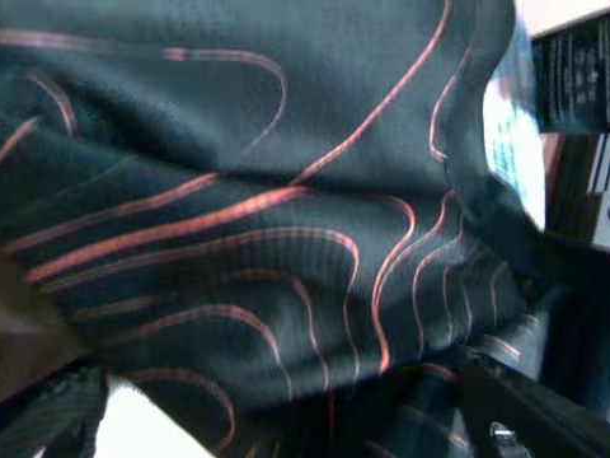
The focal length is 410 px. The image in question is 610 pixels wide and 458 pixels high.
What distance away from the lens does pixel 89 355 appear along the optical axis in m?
0.09

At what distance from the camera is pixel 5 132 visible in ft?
0.24

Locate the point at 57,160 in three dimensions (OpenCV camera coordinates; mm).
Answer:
(-49, -13, 78)

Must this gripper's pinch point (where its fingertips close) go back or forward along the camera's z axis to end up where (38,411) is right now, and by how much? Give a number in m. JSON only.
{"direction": "back", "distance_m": 0.028}

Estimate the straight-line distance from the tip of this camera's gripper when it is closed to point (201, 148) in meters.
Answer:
0.06

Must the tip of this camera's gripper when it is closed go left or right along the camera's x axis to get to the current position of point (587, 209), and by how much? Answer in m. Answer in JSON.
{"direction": "right", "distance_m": 0.171}

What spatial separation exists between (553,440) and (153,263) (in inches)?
3.17

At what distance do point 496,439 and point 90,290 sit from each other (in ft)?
0.29

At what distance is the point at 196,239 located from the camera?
9.3 cm

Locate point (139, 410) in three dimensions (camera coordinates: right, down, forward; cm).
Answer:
(-4.1, 4.4, 9.9)

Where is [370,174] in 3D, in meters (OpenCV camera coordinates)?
(0.020, -0.017, 0.128)

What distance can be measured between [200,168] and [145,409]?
0.06 m

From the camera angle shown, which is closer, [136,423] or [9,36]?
[9,36]

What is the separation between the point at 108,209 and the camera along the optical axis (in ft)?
0.28

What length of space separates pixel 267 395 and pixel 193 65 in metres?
0.08

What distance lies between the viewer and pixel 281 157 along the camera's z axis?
4.29 inches

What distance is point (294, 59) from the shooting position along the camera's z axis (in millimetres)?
109

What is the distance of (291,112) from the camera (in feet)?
0.36

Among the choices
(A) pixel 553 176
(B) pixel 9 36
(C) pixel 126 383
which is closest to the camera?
(B) pixel 9 36

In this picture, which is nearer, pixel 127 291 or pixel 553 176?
pixel 127 291

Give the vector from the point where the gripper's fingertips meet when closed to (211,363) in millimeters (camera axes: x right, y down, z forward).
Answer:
(-16, -3, 0)

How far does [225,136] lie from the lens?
0.325 ft

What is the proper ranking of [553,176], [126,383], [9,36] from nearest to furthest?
[9,36]
[126,383]
[553,176]

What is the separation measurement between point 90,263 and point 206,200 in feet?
0.09

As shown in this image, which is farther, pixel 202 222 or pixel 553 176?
pixel 553 176

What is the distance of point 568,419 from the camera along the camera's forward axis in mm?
65

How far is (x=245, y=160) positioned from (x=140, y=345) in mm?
50
